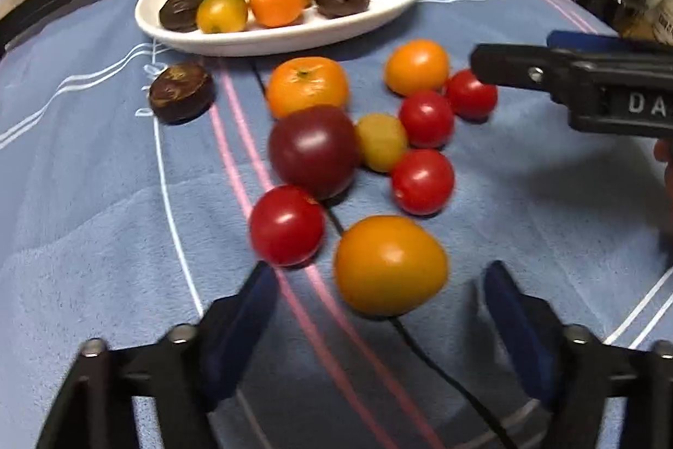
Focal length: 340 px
Counting objects from the left edge of the photo, would the dark plum at (314, 152) be counted before the dark brown fruit at (182, 93)? Return JSON.
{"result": "no"}
Compared with the orange-yellow tomato at (391, 265), does the dark brown fruit at (182, 93) have more room between it and the photo's top edge? Return JSON.
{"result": "no"}
Starting at the dark brown fruit at (182, 93) in the picture, which horizontal direction leads toward the dark plum at (314, 152), left or right? Return JSON.
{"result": "right"}
Would the dark brown fruit at (182, 93) need a longer hook than the orange-yellow tomato at (391, 265) to pull it in to the camera? Return JSON.
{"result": "yes"}
